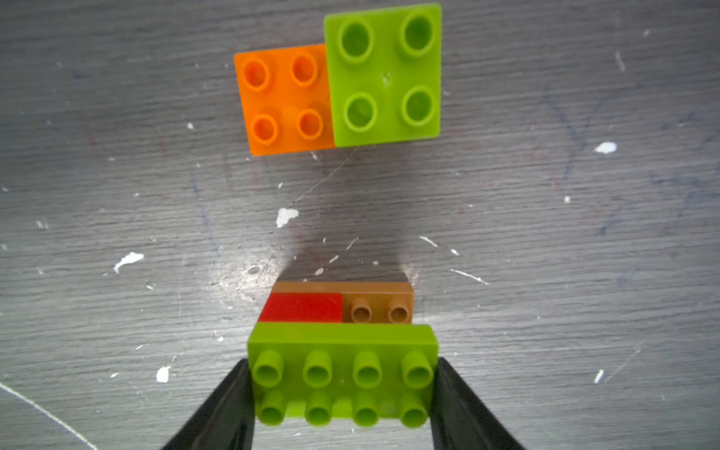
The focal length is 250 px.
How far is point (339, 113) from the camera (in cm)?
6.9
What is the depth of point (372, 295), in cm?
10.7
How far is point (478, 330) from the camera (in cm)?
12.4
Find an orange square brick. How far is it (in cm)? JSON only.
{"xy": [283, 85], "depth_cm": 8.4}
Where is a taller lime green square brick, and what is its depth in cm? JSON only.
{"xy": [383, 45], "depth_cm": 6.4}
